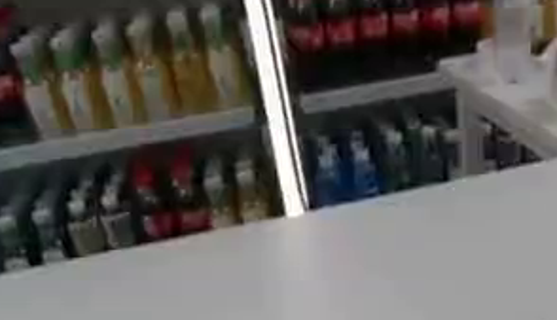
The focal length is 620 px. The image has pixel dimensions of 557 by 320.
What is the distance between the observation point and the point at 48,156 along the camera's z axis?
134.0 centimetres

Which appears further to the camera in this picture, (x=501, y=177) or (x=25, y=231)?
(x=25, y=231)

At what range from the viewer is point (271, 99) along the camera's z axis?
48.90 inches

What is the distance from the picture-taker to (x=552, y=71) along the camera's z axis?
814 mm

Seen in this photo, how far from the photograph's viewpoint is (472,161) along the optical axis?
1.233m

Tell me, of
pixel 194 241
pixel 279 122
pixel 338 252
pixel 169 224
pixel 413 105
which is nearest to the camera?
pixel 338 252

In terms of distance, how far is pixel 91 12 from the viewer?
162.0cm

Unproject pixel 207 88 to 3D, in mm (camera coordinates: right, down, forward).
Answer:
(-139, -146, 1353)

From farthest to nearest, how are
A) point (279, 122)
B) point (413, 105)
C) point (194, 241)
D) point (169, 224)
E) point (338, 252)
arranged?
point (413, 105) → point (169, 224) → point (279, 122) → point (194, 241) → point (338, 252)

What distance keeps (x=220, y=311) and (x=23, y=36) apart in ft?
3.595

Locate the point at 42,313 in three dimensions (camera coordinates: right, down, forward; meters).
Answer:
(-0.192, 0.129, 0.548)

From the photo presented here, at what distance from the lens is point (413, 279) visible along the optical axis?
19.33 inches

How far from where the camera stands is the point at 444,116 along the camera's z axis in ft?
4.968

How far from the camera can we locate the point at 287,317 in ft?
1.553

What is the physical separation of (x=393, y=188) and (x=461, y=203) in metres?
0.829

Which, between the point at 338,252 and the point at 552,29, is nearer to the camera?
the point at 338,252

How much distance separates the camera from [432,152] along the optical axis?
1.413m

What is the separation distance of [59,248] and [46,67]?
1.243 ft

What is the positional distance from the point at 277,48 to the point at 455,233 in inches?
29.23

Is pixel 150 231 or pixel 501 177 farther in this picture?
pixel 150 231

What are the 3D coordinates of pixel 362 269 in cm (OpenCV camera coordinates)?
(7.2, 9.4, 52.1)

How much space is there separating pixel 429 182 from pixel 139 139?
0.639m

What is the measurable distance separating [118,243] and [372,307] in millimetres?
1026
